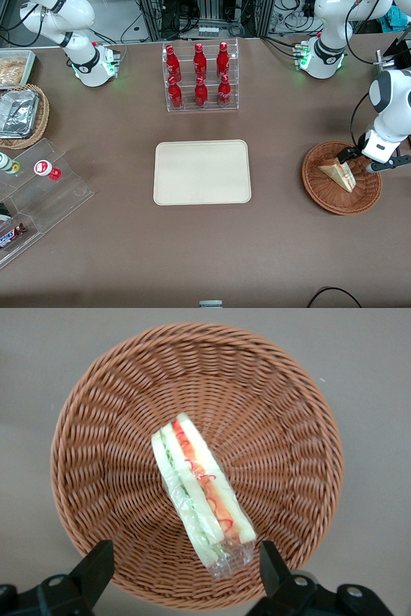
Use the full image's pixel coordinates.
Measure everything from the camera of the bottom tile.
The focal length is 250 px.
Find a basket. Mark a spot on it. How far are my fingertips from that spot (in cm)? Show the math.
Where the fingertips would meet: at (188, 545), depth ≈ 16.3 cm
Basket: at (121, 403), depth ≈ 27.4 cm
Ahead = object depth - fingertip depth = 27.4 - 16.3 = 11.1 cm
Right of the fingertips ≈ -8.2 cm
Down from the fingertips ≈ -12.0 cm
Straight-line distance = √(ahead² + right² + down²) = √(11.1² + (-8.2)² + (-12.0)²) = 18.3 cm
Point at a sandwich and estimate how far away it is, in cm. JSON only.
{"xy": [200, 494], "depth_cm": 20.5}
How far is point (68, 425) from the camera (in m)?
0.239
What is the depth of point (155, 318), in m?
0.279
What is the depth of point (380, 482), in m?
0.308
